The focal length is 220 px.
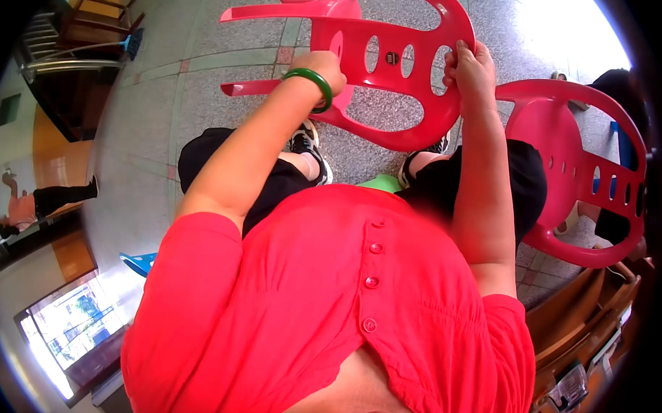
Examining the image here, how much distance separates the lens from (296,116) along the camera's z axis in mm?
257

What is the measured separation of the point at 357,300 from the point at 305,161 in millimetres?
529

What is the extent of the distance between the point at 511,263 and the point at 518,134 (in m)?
0.308

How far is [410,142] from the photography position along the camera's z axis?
39.8cm

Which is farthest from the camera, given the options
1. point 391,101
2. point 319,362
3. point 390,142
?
point 391,101

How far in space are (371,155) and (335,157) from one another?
12.4cm

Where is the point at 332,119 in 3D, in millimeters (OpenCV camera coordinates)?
(7, -266, 648)

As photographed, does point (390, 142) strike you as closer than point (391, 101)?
Yes

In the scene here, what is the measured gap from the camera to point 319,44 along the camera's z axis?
14.43 inches

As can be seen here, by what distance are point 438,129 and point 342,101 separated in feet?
1.184

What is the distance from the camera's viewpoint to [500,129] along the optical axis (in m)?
0.208

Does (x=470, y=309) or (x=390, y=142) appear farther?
(x=390, y=142)

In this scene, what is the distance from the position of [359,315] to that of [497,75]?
33.65 inches

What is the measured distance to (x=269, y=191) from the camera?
0.419 m

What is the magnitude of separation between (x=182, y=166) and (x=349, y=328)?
1.452ft

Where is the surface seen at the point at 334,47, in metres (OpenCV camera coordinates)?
(0.010, -0.291, 0.336)

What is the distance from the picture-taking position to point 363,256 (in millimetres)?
211

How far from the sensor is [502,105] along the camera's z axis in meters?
0.541

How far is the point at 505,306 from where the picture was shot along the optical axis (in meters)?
0.168

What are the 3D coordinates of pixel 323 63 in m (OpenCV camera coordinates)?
(-0.008, -0.209, 0.279)

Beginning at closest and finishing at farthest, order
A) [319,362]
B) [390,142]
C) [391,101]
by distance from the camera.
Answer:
1. [319,362]
2. [390,142]
3. [391,101]

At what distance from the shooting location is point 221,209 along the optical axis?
230mm
